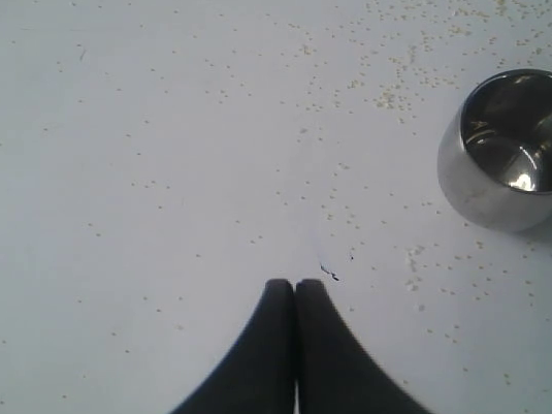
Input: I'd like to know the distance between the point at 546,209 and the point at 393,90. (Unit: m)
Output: about 0.132 m
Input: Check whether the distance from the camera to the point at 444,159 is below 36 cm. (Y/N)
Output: Y
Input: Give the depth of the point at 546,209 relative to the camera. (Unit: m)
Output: about 0.255 m
